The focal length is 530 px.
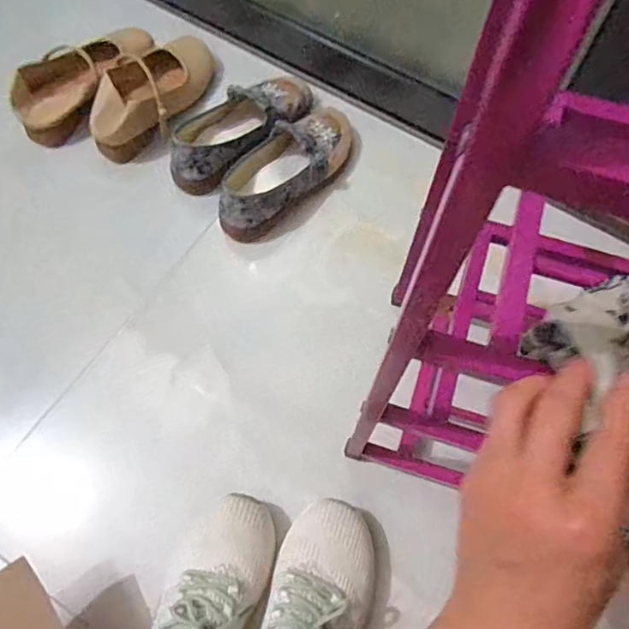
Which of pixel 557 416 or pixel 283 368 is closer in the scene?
pixel 557 416

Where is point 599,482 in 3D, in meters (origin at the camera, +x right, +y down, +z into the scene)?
(0.118, 0.070, 0.215)

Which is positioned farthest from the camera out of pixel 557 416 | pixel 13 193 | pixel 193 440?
pixel 13 193

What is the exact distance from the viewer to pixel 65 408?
2.109 ft

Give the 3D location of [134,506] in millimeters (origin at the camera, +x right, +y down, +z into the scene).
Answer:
(-215, 229, 633)

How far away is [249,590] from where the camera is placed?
0.50 metres

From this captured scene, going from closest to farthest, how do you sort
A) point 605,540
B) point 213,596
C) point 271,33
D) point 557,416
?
point 605,540 < point 557,416 < point 213,596 < point 271,33

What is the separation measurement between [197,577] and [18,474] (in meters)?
0.27

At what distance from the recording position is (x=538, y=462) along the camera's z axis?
0.22 metres

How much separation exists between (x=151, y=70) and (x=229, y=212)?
0.26 m

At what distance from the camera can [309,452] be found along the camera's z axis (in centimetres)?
62.3

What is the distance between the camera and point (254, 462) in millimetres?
623

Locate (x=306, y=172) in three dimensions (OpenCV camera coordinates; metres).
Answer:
(-0.010, -0.188, 0.718)

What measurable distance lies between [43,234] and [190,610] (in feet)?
1.80

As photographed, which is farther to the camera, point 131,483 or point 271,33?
point 271,33

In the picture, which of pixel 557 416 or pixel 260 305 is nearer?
pixel 557 416

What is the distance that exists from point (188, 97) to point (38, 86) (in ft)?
0.67

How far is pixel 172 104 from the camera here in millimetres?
811

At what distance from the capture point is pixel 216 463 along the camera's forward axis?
2.059 feet

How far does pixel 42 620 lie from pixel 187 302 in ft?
1.19

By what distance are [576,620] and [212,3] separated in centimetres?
96.4

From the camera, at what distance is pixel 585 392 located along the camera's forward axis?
0.797 feet

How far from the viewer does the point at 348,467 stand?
615 millimetres
